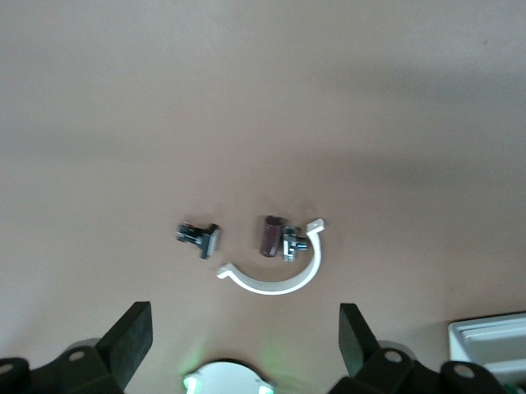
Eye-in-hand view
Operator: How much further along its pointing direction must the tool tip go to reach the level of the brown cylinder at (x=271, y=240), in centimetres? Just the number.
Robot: 33.1
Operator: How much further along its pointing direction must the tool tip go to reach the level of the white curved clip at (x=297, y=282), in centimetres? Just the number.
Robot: 36.9
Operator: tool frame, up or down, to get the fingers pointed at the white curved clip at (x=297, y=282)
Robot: down
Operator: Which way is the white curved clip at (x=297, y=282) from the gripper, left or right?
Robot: right
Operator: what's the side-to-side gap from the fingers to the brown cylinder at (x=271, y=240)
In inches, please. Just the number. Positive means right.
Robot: 0.7
